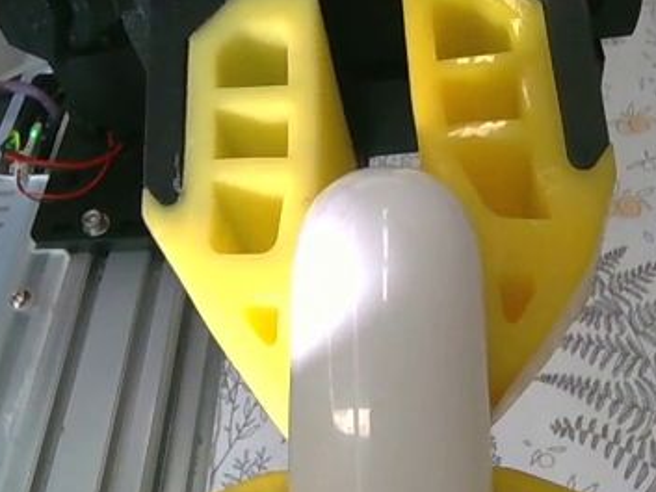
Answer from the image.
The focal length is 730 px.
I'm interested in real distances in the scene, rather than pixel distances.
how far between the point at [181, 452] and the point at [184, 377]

The actual distance between the point at [181, 452] and the point at [184, 377] is close to 3.5 centimetres.

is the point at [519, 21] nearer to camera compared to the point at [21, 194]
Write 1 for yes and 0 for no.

1

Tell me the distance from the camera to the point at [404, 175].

From the viewpoint of this photo, the point at [404, 175] is 8.0 centimetres away.

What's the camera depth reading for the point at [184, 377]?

The point at [184, 377] sits 33.2 centimetres from the camera.

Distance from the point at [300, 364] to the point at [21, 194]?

The segment joining the point at [21, 194] and the point at [300, 364] has a length of 37.0 centimetres.

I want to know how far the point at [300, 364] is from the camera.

The photo places the point at [300, 364] at a depth of 7.7 centimetres.

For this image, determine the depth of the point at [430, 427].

The range from the camera to the point at [430, 427] is 7.0 centimetres.

